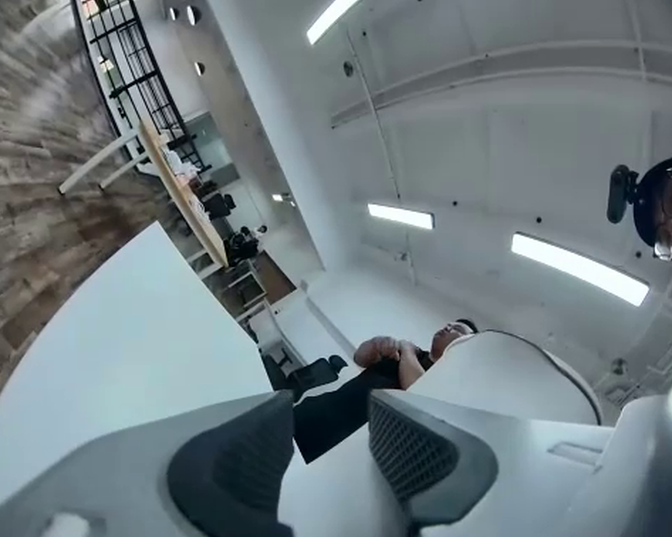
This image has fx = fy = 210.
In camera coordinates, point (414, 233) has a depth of 3.32 m.
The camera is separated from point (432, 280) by 3.18 m.
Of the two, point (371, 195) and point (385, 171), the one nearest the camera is point (385, 171).
